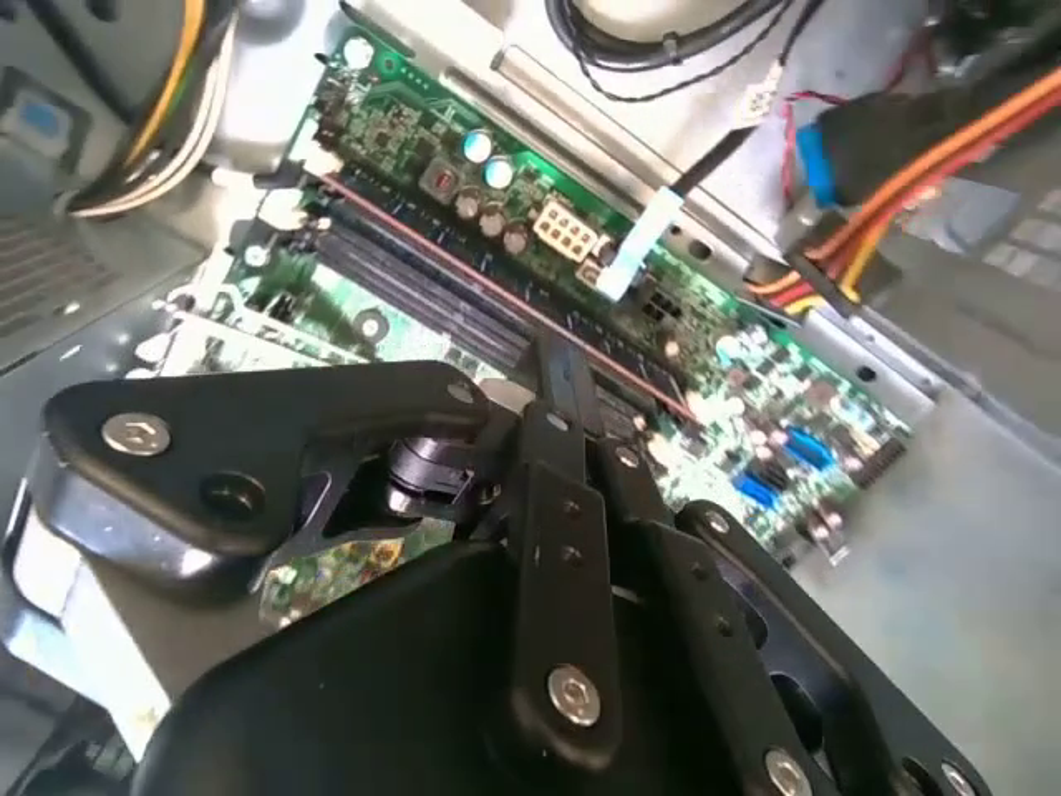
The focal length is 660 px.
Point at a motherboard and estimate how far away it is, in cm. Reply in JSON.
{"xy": [440, 241], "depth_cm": 18.9}
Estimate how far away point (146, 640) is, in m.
0.061
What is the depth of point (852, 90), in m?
0.209
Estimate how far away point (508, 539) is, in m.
0.087
